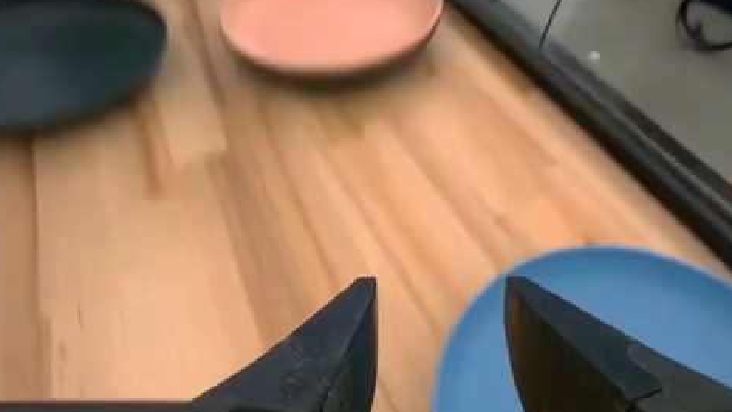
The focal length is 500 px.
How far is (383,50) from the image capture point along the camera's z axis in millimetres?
461

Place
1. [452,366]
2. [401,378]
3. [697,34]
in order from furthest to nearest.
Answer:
1. [697,34]
2. [401,378]
3. [452,366]

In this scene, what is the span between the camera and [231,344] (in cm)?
28.3

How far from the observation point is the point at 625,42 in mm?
1945

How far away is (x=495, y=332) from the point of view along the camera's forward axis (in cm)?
25.7

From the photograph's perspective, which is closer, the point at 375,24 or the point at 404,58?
the point at 404,58

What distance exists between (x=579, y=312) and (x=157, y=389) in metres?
0.248

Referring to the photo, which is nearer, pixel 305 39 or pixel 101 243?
pixel 101 243

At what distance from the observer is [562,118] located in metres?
0.394

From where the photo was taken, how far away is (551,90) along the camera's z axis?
1.333 ft

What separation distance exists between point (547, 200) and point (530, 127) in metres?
0.075

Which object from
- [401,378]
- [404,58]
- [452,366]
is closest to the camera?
[452,366]

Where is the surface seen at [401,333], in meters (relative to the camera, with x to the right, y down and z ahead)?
(0.020, 0.072, 0.282)

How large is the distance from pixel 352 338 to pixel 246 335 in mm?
227

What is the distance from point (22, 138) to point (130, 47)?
119 millimetres

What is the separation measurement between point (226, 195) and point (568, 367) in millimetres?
310

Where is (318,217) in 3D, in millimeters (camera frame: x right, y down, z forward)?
(-31, 8, 338)

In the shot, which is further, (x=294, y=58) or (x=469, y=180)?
(x=294, y=58)

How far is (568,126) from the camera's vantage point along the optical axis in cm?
38.7

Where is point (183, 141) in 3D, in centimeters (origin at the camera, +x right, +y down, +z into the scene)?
(-13.8, -4.9, 39.2)

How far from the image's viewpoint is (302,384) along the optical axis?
2.43 inches

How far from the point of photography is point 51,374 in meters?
0.277

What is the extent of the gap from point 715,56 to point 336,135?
209.2 cm
